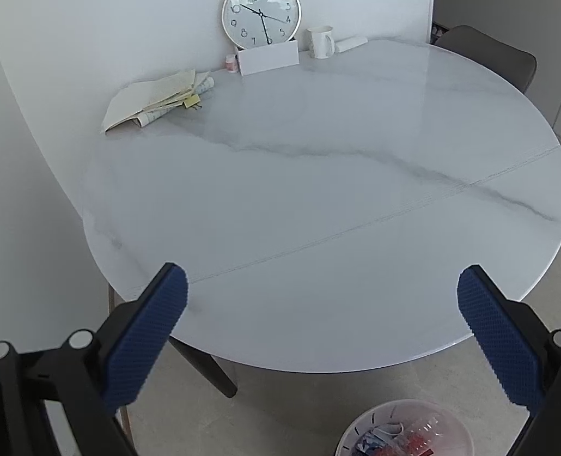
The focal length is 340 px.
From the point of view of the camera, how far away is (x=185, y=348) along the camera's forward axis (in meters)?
0.747

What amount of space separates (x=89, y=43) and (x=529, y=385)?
1.189 meters

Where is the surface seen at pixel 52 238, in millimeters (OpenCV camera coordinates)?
(-866, 73, 1057)

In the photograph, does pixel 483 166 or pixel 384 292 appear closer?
pixel 384 292

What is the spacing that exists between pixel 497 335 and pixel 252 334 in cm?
40.4

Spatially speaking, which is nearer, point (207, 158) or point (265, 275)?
point (265, 275)

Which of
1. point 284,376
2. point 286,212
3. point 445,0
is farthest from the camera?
point 445,0

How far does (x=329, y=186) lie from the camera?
2.014ft

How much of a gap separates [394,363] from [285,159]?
0.450 m

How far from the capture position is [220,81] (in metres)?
0.964

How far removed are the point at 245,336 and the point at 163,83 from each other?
807mm

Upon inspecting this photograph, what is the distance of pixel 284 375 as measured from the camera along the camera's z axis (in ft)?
3.578

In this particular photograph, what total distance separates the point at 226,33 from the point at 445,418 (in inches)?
45.79

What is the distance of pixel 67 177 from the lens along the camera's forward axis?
1.164 meters

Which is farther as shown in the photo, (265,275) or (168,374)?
(168,374)

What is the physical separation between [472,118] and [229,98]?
65.7cm

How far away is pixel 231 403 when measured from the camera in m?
1.044

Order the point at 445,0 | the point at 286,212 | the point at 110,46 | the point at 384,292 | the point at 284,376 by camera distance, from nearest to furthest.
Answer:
1. the point at 384,292
2. the point at 286,212
3. the point at 110,46
4. the point at 284,376
5. the point at 445,0

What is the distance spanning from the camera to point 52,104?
36.08 inches

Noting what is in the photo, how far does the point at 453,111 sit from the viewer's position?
72.0 cm

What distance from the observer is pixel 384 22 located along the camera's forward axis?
3.442ft

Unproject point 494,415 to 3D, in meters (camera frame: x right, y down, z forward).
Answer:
(0.693, 0.687, 0.850)

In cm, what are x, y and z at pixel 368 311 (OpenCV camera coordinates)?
(11.9, 12.0, 44.7)
